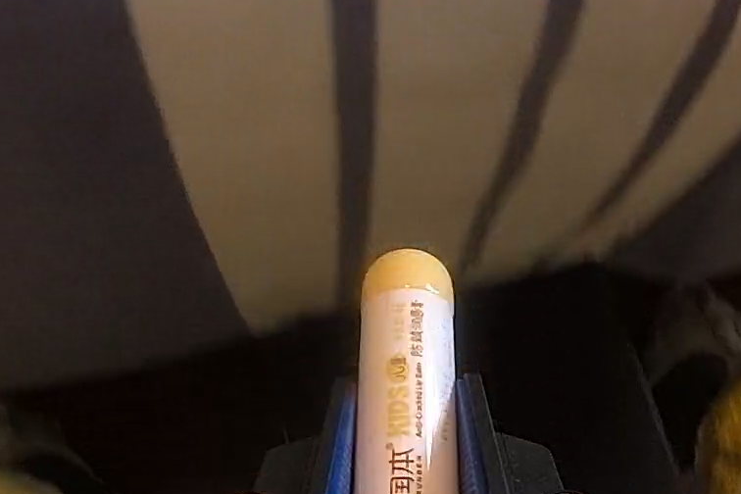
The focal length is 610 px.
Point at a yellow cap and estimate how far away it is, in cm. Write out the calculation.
Pixel: (408, 271)
Endpoints: (367, 273), (449, 275)
Apparent span = √((449 - 367)² + (275 - 273)²) = 82 px
Physical span ≈ 1.6 cm
Distance from the camera = focal length × physical span / apparent span = 610 × 1.6 / 82 = 11.9 cm
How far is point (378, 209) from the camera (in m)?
0.187
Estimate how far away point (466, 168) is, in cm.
17.9
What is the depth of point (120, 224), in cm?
15.3
